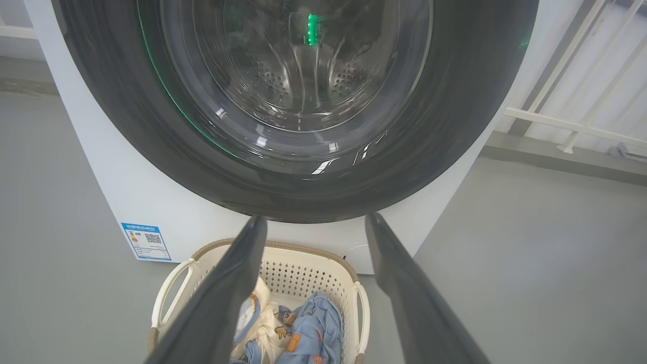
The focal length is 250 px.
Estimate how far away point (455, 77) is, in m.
0.284
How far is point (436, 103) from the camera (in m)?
0.306
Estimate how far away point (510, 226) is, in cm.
83.8
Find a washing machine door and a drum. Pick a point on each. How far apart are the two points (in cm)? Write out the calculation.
Washing machine door: at (303, 197), depth ≈ 37.0 cm
Drum: at (303, 86), depth ≈ 35.3 cm
Difference in the image plane ≈ 15.9 cm
Depth difference = 37.0 - 35.3 = 1.7 cm
Total distance = √(difference in the image plane² + depth difference²) = √(15.9² + 1.7²) = 16.0 cm
